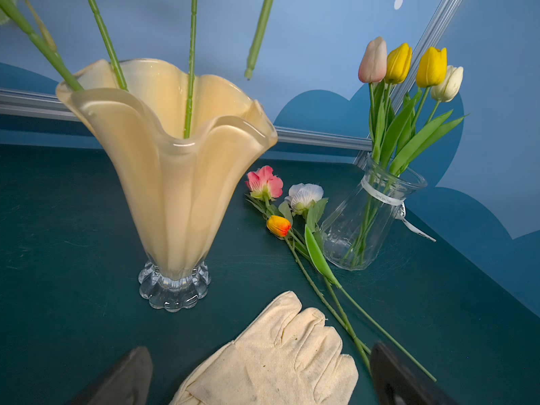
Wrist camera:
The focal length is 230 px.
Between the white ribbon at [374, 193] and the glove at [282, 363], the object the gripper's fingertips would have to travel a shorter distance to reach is the glove.
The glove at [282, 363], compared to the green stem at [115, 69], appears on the right side in the image.
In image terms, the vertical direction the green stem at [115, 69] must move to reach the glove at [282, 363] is down.
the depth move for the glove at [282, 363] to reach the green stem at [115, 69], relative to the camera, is closer
